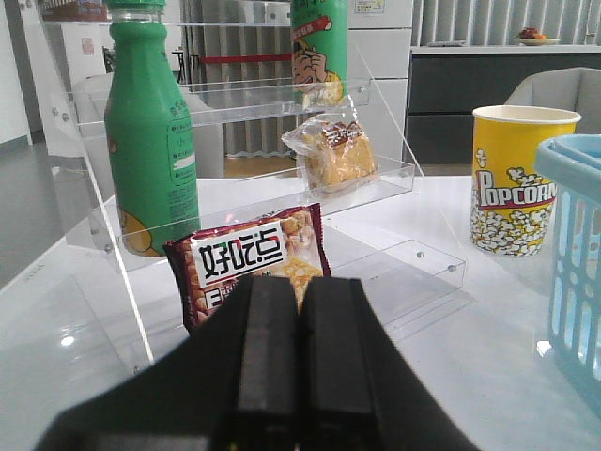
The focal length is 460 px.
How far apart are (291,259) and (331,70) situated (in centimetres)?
24.2

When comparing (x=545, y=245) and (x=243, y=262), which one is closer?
(x=243, y=262)

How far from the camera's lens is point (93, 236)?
0.407 metres

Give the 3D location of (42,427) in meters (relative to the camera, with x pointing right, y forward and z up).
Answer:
(-0.189, 0.339, -0.164)

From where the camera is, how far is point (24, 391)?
375 mm

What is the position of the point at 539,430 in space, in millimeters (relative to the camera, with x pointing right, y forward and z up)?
(171, 333, -162)

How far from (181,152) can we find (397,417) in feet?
1.053

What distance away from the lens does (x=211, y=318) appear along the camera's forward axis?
0.309ft

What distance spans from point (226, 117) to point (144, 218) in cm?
13.9

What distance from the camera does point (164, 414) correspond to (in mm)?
65

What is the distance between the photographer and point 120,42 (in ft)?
1.094

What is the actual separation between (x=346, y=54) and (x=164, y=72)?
251 mm

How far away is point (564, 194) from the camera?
345 millimetres

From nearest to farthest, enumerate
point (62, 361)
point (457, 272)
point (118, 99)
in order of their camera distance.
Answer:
point (118, 99)
point (62, 361)
point (457, 272)

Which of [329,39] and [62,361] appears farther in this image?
[329,39]

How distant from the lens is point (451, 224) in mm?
696

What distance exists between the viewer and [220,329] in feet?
0.294

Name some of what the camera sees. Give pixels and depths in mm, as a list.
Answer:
- popcorn cup (518, 179): 546 mm
- bread (337, 155): 480 mm
- maroon cracker packet (249, 264): 367 mm
